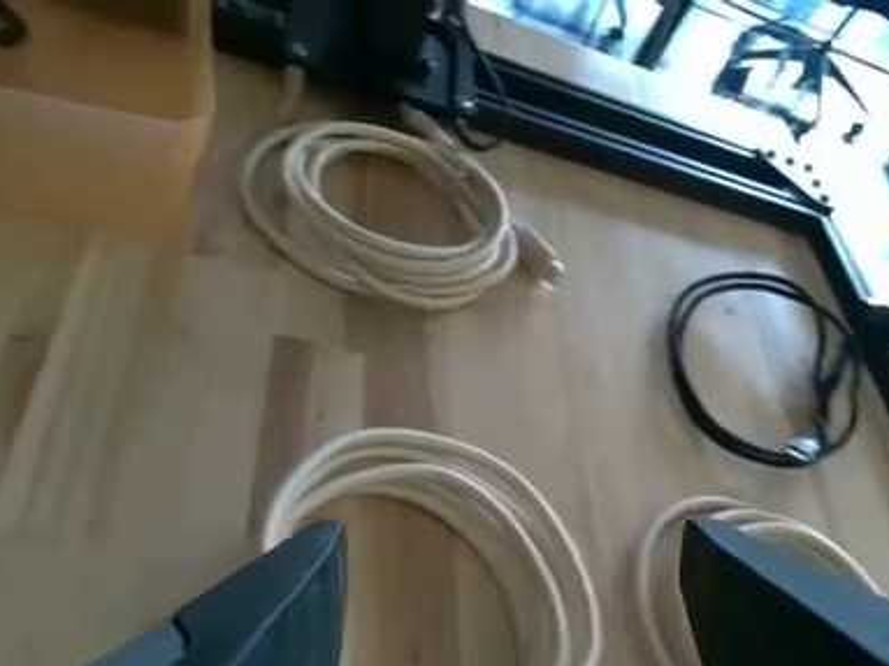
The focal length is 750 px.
Input: Is it false that the orange tray at column 3, row 105 sits left of the photo's centre?
Output: No
Input: For the black coil at column 771, row 370 to stay on its side of the gripper but get farther away, must it move right or left in the camera's view?
Output: Right
